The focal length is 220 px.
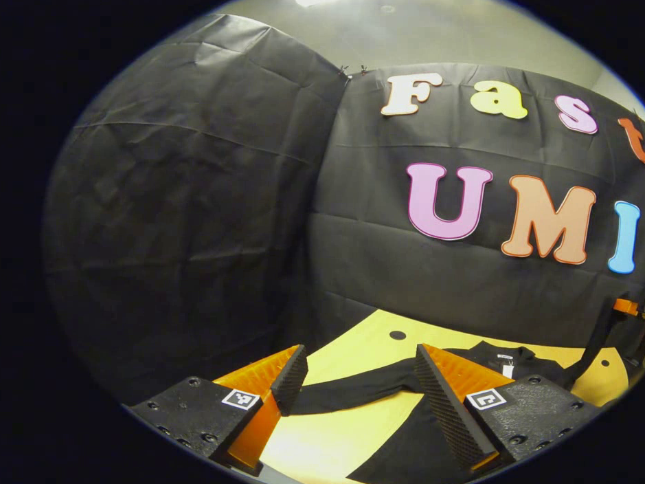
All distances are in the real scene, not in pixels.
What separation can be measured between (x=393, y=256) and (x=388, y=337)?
368 mm

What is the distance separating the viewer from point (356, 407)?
1.016 ft

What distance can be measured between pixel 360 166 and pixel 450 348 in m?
0.905

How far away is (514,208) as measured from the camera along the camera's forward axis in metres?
0.514

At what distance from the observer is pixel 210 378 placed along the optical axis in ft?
1.792

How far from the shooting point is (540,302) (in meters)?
0.438

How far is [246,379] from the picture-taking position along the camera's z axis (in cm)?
8.6

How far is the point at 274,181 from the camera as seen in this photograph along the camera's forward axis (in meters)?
0.787

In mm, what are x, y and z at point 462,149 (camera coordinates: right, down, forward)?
(510, -409, 630)

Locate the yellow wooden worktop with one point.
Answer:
(330, 441)

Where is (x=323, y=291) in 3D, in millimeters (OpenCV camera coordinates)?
(1, 270, 1035)

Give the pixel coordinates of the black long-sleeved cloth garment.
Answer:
[405, 441]

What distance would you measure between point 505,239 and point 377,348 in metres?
0.582

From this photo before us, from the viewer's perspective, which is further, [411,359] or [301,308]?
[301,308]

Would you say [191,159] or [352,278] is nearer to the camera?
[191,159]

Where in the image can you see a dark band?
(593,341)

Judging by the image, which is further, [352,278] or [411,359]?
[352,278]

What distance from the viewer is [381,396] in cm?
33.2

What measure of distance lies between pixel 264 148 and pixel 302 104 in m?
0.351

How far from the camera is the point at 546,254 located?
43.2 centimetres
